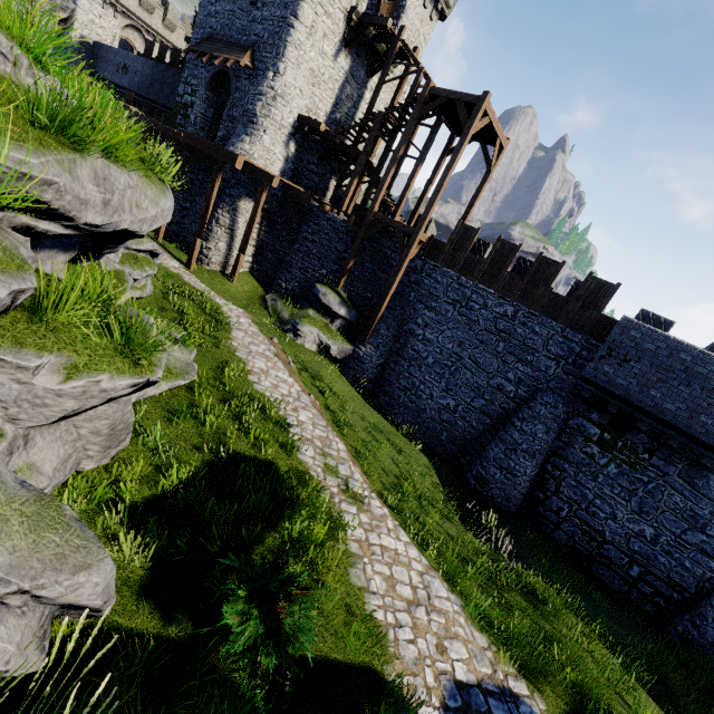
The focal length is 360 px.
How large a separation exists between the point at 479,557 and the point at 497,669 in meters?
4.11

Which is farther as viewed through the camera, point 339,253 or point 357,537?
point 339,253

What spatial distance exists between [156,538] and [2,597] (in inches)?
100

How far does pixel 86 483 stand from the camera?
5223 millimetres

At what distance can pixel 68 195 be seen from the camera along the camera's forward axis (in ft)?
15.0

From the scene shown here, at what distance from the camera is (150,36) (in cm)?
3544

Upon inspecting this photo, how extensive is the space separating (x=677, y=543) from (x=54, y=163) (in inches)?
758

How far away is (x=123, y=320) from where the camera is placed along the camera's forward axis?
5.28 metres

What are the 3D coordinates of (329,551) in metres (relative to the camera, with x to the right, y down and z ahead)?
(-0.46, 3.28, 6.02)

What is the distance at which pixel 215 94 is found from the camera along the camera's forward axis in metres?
22.2

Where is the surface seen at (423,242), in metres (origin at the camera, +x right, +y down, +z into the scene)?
(3.24, -5.59, 17.44)

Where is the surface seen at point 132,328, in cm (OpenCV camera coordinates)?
(-335, -42, 531)

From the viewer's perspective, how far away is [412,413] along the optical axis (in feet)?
59.9

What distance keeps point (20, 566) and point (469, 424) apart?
16.0m

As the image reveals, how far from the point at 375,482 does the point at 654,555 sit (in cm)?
1127

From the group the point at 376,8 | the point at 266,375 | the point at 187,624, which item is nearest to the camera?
the point at 187,624

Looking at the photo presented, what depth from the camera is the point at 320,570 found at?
5.81m

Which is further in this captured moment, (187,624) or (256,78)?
(256,78)

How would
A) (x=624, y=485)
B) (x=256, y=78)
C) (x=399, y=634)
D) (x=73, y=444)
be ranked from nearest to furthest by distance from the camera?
(x=73, y=444) < (x=399, y=634) < (x=624, y=485) < (x=256, y=78)

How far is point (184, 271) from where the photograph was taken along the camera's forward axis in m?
17.8

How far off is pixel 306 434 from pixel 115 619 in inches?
212

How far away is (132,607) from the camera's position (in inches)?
169

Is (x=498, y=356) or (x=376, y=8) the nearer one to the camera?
(x=498, y=356)
